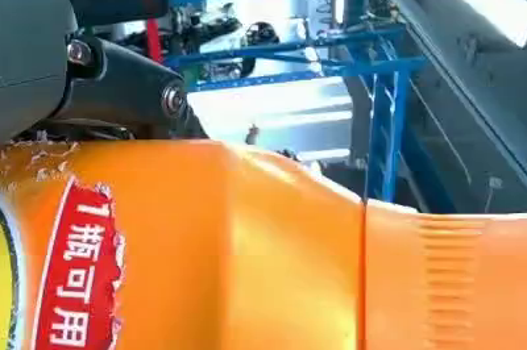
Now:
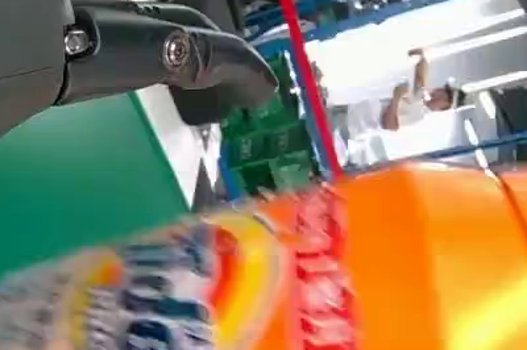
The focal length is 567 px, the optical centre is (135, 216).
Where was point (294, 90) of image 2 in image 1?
hidden
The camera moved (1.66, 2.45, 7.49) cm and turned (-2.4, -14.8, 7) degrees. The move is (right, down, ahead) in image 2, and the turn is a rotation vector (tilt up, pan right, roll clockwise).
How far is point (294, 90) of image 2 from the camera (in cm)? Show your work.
Same point in image 1: hidden, so can't triangulate
Depth by eye ≈ 269.0 cm
